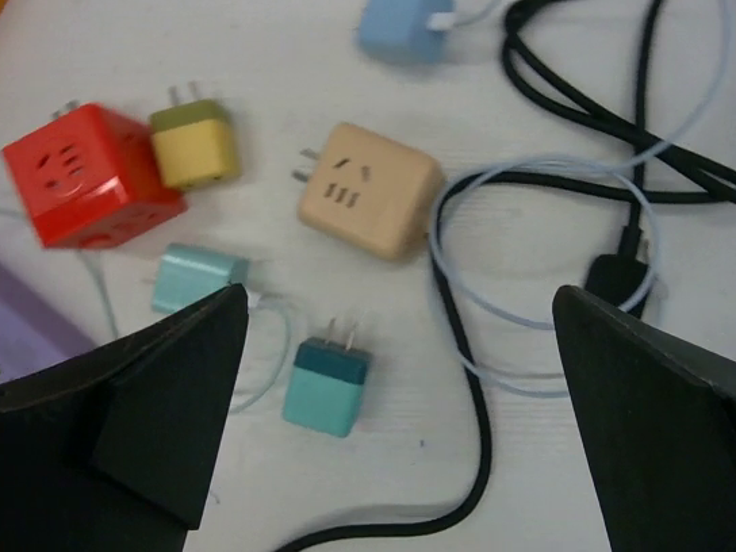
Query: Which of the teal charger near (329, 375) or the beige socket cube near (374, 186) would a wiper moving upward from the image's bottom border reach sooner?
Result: the teal charger
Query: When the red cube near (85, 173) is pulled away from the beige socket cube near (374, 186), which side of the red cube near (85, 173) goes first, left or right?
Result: left
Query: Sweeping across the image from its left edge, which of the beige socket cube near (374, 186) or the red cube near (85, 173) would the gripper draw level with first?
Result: the red cube
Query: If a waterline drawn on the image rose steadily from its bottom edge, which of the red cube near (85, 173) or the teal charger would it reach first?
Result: the teal charger
